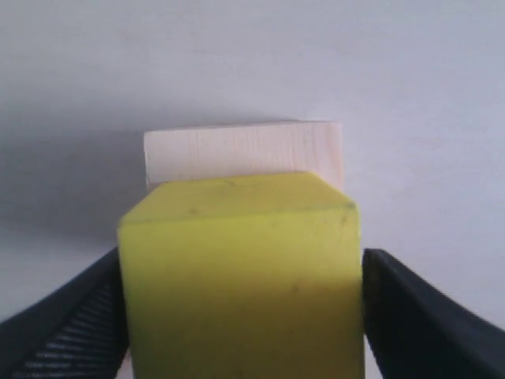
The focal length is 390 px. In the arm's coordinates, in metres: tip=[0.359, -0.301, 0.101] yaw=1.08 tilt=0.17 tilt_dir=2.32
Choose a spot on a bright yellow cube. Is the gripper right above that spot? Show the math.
Bright yellow cube: at (241, 268)
Spot straight below the gripper: (256, 275)
Error right in the picture ≈ -0.005 m
Error up in the picture ≈ 0.011 m
Picture right, in the arm's axes = (cos(yaw), sin(yaw)) = (cos(1.08), sin(1.08)) = (0.471, 0.882)
Picture up, in the arm's axes = (-sin(yaw), cos(yaw)) = (-0.882, 0.471)
Move = error right × picture right + error up × picture up = -0.005 × (0.471, 0.882) + 0.011 × (-0.882, 0.471) = (-0.012, 0.001) m
New position = tip + move = (0.359, -0.301) + (-0.012, 0.001) = (0.347, -0.300) m
Length of the move = √((-0.012)² + 0.001²) = 0.012 m
Lined up (within 0.02 m)? 0.012 < 0.02, so yes
